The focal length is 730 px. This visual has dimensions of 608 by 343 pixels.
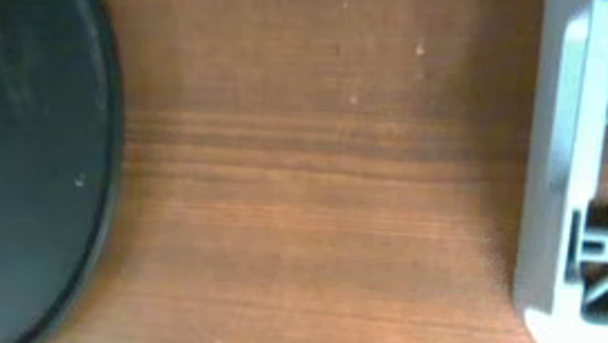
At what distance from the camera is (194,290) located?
1.315 feet

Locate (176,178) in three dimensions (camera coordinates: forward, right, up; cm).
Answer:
(40.5, -7.2, -0.4)

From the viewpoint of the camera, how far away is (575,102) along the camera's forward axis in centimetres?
28.9

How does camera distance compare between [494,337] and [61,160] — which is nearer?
[494,337]

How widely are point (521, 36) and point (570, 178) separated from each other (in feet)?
0.411

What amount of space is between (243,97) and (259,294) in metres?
0.107

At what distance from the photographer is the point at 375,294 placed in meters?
0.381

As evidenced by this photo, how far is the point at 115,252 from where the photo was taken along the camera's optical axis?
41.1 cm

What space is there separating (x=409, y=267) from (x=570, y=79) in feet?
0.406

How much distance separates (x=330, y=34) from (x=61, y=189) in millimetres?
175

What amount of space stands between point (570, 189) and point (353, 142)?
5.48 inches

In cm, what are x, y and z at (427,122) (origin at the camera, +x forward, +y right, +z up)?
(37.8, 5.9, 2.3)

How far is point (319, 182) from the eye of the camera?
38.8 centimetres

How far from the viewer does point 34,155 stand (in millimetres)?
420

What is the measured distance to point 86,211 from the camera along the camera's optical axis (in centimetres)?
41.1

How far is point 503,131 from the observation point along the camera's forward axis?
37.1 cm

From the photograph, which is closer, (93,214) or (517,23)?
(517,23)

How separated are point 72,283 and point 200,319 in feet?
0.252

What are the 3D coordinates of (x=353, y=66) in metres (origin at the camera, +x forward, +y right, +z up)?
(0.386, 0.023, 0.052)

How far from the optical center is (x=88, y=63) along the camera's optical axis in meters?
0.413
